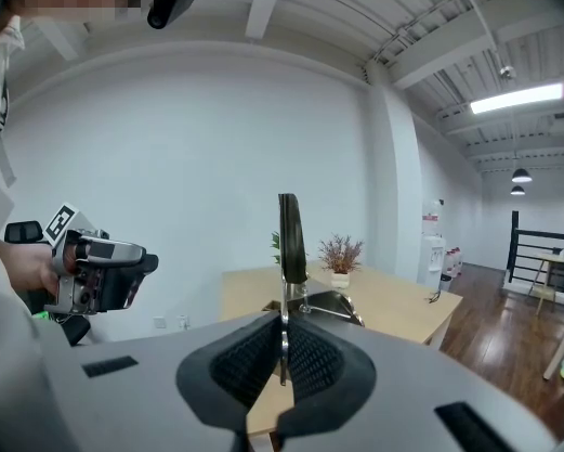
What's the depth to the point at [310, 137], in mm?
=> 1265 millimeters
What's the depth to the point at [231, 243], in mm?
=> 1116 millimeters
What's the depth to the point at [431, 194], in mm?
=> 1929 millimeters
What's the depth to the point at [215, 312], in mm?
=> 1097 millimeters
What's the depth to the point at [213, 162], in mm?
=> 1043 millimeters
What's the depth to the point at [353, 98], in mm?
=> 1405 millimeters
